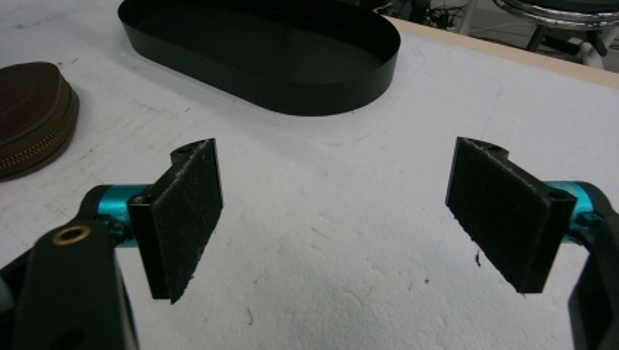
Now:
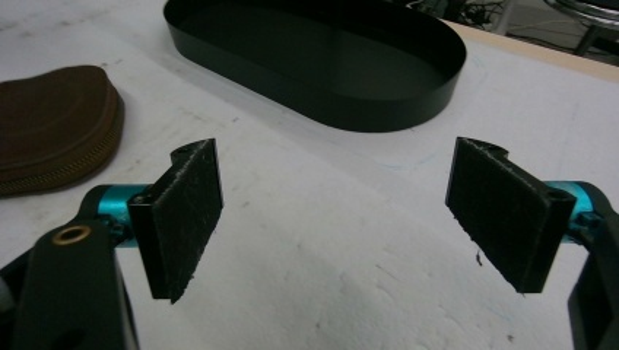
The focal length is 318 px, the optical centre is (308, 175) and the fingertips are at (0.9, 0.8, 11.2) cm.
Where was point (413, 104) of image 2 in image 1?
[350, 87]
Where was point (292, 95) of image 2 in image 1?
[241, 85]
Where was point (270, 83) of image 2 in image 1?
[221, 75]
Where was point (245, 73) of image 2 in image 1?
[197, 67]
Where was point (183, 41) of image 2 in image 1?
[140, 40]
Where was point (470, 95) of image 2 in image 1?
[408, 80]
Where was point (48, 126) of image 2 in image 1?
out of view
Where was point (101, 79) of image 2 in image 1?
[54, 74]
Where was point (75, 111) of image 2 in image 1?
[25, 103]
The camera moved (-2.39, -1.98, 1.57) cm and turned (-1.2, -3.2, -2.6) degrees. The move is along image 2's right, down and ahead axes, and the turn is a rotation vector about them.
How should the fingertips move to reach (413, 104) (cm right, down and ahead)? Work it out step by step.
Match in image 1: (350, 87)
Lens distortion: small
Without the rotation = (350, 87) rotated by (1.2, 3.2, 2.6) degrees = (373, 81)
Disparity in x = 373 - 413 = -40 px
Pixels from centre = 373 - 308 = 65 px
Depth = (focal length * move right - pixels from centre * move ahead) / disparity = (318 * (-2.39) - 65 * 1.57) / (-40) = (-760.02 - 102.05) / (-40) = -862.07 / (-40) = 21.6 cm
Right of the camera = (x - centre x) * depth / focal length = (413 - 308) * 21.6 / 318 = 7.1 cm
Down from the camera = (y - centre y) * depth / focal length = (104 - 175) * 21.6 / 318 = -4.8 cm
From the fingertips = (right, down, depth) - fingertips = (7.1, -4.8, 21.6) - (0.9, 0.8, 11.2) = (6.2, -5.6, 10.4) cm
Would closing now pinch that exact spot? no
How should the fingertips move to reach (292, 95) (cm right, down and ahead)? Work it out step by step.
Match in image 1: (241, 85)
Lens distortion: small
Without the rotation = (241, 85) rotated by (1.2, 3.2, 2.6) degrees = (263, 76)
Disparity in x = 263 - 292 = -29 px
Pixels from centre = 263 - 308 = -45 px
Depth = (focal length * move right - pixels from centre * move ahead) / disparity = (318 * (-2.39) - (-45) * 1.57) / (-29) = (-760.02 - (-70.65)) / (-29) = -689.37 / (-29) = 23.8 cm
Right of the camera = (x - centre x) * depth / focal length = (292 - 308) * 23.8 / 318 = -1.2 cm
Down from the camera = (y - centre y) * depth / focal length = (95 - 175) * 23.8 / 318 = -6.0 cm
From the fingertips = (right, down, depth) - fingertips = (-1.2, -6.0, 23.8) - (0.9, 0.8, 11.2) = (-2.1, -6.8, 12.6) cm
Would closing now pinch that exact spot? no
